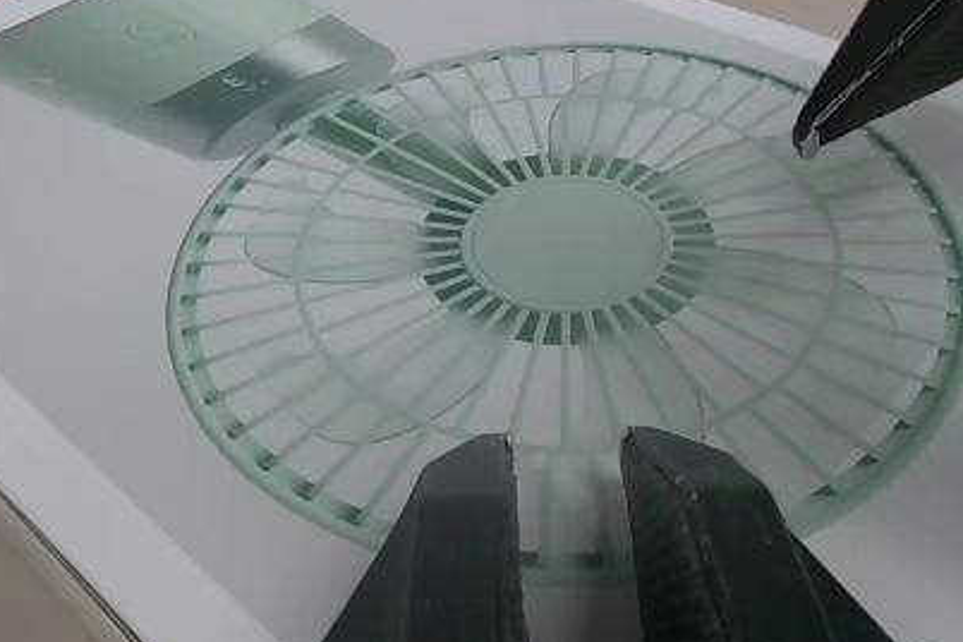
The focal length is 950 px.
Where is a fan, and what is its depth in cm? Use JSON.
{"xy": [556, 250], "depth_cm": 13.3}
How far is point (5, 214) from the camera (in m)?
0.144
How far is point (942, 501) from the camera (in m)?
0.101
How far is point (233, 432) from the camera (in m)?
0.112
